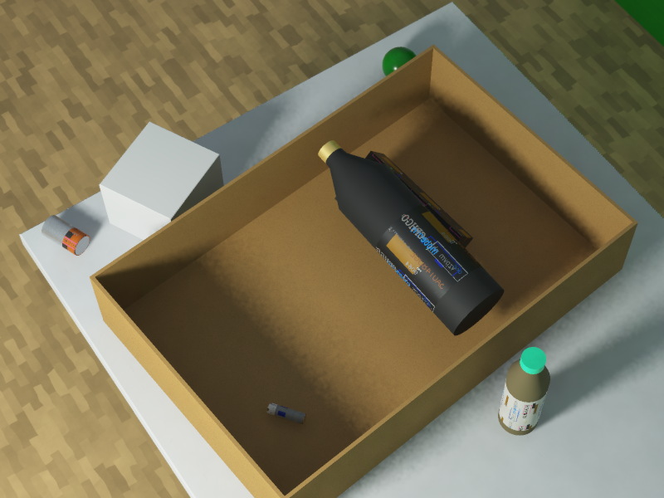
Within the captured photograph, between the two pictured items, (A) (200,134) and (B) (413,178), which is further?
(A) (200,134)

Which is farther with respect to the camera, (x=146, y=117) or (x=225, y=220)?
(x=146, y=117)

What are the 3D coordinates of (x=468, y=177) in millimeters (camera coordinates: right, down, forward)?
(199, -104, 1936)

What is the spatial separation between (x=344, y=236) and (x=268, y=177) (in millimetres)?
140

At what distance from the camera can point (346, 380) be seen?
176.6 cm

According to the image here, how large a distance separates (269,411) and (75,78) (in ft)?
4.368

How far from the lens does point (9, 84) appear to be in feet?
9.291

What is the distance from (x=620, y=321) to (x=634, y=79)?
113.9cm

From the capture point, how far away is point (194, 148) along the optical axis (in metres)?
1.850

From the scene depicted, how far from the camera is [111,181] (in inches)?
71.71

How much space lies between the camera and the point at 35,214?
265.8 centimetres

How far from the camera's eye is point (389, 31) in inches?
114.19

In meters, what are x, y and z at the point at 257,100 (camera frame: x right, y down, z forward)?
(-0.156, -0.312, 2.803)

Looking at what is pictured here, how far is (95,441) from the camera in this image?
240.0 centimetres

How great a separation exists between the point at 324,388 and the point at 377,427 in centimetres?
17.2

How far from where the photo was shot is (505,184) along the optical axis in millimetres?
1929

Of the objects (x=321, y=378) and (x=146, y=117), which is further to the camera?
(x=146, y=117)

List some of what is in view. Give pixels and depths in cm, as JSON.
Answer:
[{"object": "box", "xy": [158, 181], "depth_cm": 182.1}, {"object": "battery", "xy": [65, 235], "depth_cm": 185.5}]
